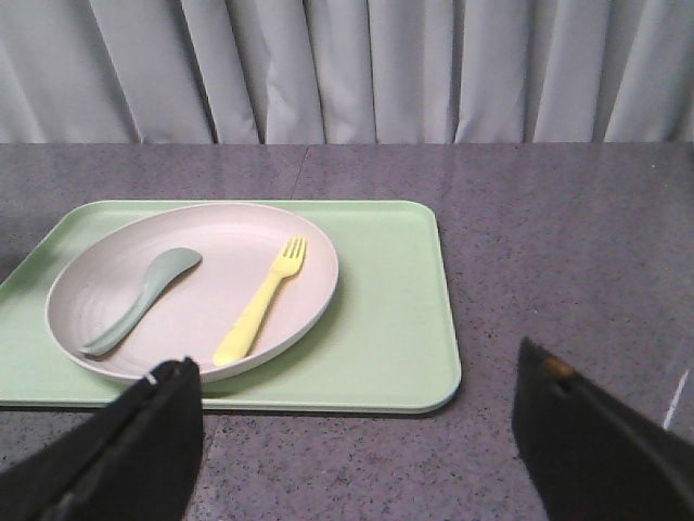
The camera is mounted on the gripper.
Operator: distance gripper fingertips→the spoon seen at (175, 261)?
Robot: 38.3 cm
Operator: How much space is there between your fingertips and the fork?
Robot: 28.8 cm
Operator: Depth to the tray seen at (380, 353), please.
Robot: 39.2 cm
Operator: Gripper needs to go left or right to reach the tray?
Robot: right
